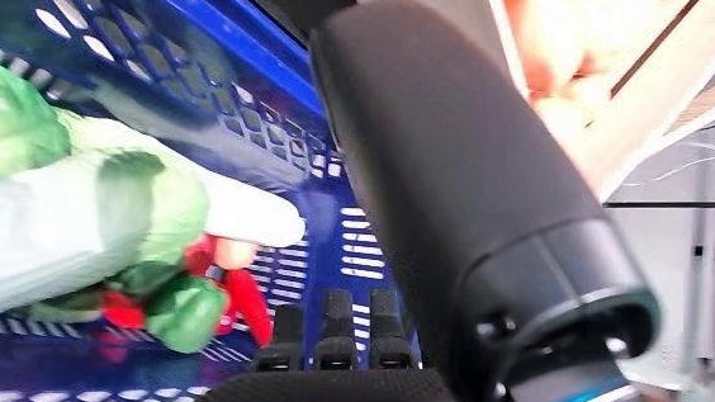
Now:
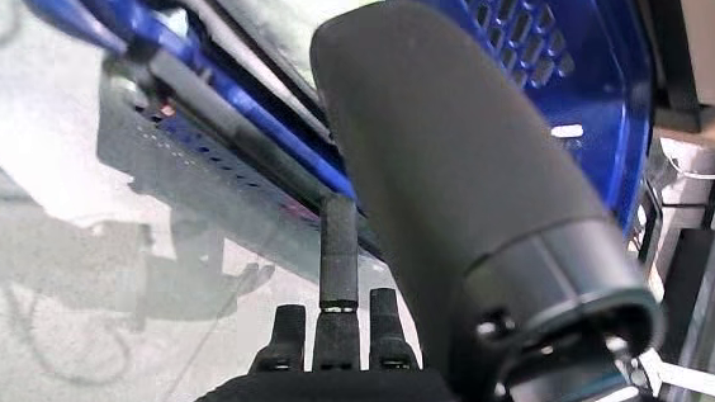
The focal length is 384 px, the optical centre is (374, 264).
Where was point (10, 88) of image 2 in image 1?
out of view
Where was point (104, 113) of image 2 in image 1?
out of view
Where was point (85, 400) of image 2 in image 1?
out of view
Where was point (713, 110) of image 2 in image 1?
hidden
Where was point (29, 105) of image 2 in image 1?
out of view
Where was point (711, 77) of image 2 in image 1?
hidden
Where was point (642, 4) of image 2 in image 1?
hidden
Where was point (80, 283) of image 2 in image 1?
out of view
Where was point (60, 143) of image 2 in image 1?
out of view
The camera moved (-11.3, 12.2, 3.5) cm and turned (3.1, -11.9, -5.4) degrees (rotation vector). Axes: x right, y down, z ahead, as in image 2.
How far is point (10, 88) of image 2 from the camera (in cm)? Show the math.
Same point in image 1: out of view, so can't triangulate
Depth ≈ 32.7 cm
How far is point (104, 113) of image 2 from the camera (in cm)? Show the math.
Same point in image 1: out of view, so can't triangulate
Depth ≈ 37.0 cm
